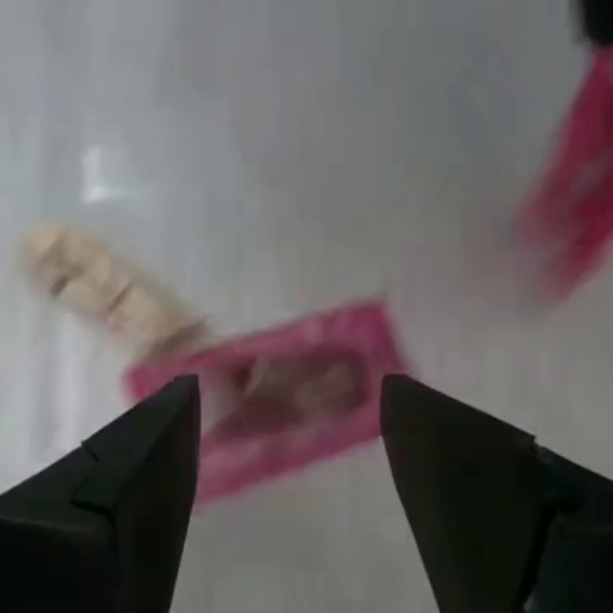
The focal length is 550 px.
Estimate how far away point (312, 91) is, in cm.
26.0
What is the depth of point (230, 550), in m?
0.20
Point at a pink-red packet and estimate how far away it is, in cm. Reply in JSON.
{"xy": [557, 235], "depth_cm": 25.5}
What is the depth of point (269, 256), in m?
0.23
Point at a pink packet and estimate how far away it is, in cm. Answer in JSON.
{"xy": [288, 377], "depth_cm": 21.7}
